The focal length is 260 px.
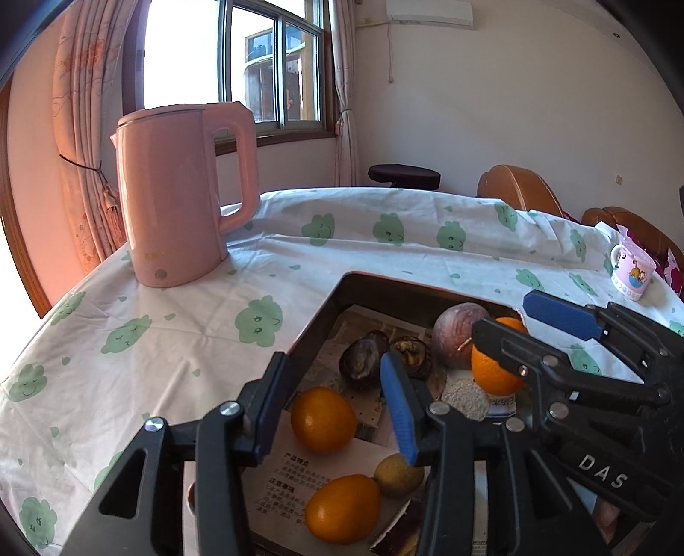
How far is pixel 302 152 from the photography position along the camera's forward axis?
1668 mm

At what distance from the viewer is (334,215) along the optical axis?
35.7 cm

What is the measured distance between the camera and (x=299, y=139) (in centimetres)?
158.2

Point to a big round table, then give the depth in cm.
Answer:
(180,334), 20.9 cm

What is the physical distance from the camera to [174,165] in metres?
0.220

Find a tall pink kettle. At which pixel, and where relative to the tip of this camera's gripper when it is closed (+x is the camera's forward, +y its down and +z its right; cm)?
(180, 197), offset (11.1, -14.1, -17.3)

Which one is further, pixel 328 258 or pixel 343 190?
pixel 343 190

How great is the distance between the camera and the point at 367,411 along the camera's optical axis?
0.512 feet

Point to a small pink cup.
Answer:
[632, 270]

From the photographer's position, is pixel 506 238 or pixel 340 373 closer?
pixel 340 373

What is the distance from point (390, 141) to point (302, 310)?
241.7cm

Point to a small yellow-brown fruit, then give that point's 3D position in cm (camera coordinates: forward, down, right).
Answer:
(398, 475), at (10.2, 8.9, 3.1)

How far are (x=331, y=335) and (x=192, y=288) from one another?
0.591 ft

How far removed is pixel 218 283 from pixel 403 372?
24.7cm

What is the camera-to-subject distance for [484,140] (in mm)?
1761

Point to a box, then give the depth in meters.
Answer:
(319, 317), 0.172 meters

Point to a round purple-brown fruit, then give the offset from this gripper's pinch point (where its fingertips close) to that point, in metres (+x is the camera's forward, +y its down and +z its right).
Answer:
(458, 334), offset (0.027, -0.007, 0.082)

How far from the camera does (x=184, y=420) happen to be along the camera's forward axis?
14.1 centimetres

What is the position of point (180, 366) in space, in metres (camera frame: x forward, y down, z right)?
(0.179, 0.060, -0.125)

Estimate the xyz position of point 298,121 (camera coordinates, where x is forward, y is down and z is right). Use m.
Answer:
(1.626, -1.270, -0.272)

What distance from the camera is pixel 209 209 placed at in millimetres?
279

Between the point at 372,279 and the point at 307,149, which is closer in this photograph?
the point at 372,279

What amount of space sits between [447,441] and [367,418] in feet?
0.329
